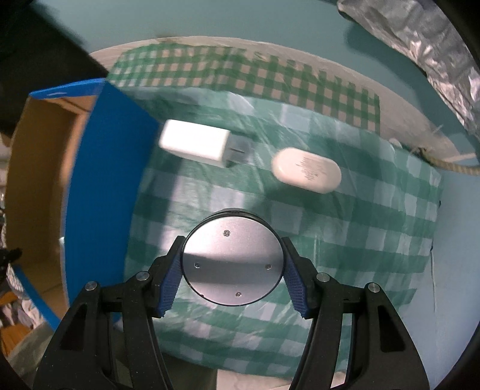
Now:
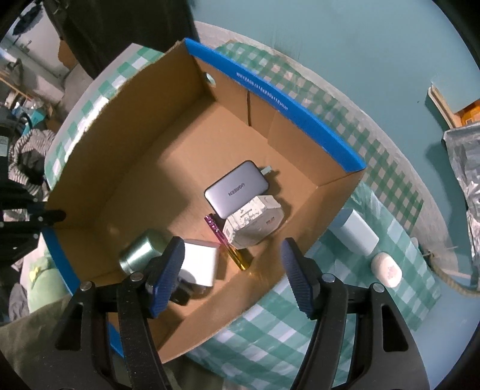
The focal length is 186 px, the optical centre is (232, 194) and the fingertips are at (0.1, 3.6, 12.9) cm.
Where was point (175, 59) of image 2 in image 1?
[33, 108]
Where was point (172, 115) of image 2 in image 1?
[56, 142]
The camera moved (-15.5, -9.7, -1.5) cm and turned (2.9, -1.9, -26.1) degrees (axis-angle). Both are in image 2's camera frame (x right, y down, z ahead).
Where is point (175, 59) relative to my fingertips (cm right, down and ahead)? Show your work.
Match in image 1: (33, 108)
Lens distortion: too large to triangulate
Depth by eye ≈ 16.6 cm
Right of the camera ≈ -6.6 cm
Down from the camera ≈ -15.6 cm
From the fingertips = (right, down, depth) - fingertips = (-6.6, -15.6, 16.6) - (0.1, 3.6, 12.9) = (-6.7, -19.2, 3.7) cm
Between the fingers? no
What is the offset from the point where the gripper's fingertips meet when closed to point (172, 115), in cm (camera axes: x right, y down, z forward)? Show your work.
Match in image 1: (56, 142)
Lens distortion: too large to triangulate
Depth by eye ≈ 24.3 cm
Right of the camera ≈ -8.7 cm
Down from the camera ≈ -11.5 cm
From the fingertips = (right, down, depth) - fingertips = (-8.7, -11.5, 24.3) - (0.1, 3.6, 12.9) = (-8.8, -15.1, 11.4) cm
Between the fingers? no
